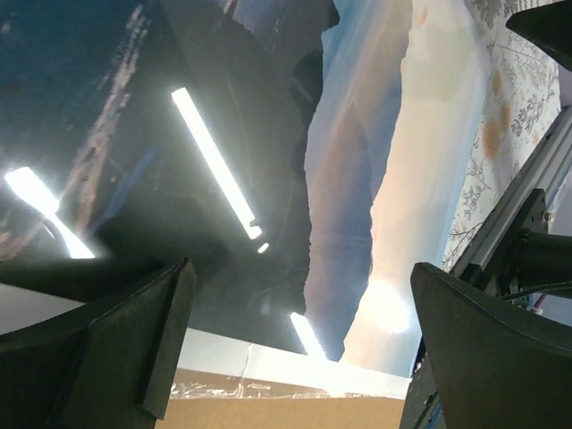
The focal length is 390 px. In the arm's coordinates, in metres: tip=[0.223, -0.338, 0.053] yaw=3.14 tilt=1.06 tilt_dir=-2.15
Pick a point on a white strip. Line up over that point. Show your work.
White strip: at (180, 96)
Where the gripper would land: (246, 256)
Offset right in the image ≈ -0.031 m
Offset up in the image ≈ 0.066 m
Image right, in the arm's axes = (cos(yaw), sin(yaw)) = (cos(3.14), sin(3.14)) = (-1.000, 0.002)
Image up, in the arm's axes = (-sin(yaw), cos(yaw)) = (-0.002, -1.000)
Move = offset right × image right + offset up × image up = -0.031 × (-1.000, 0.002) + 0.066 × (-0.002, -1.000) = (0.031, -0.066) m
Target = tip + move = (0.223, -0.338) + (0.031, -0.066) = (0.254, -0.404) m
Distance to move = √(0.031² + (-0.066)²) = 0.073 m
Lined up to begin with (within 0.02 m)? 0.073 ≥ 0.02, so no
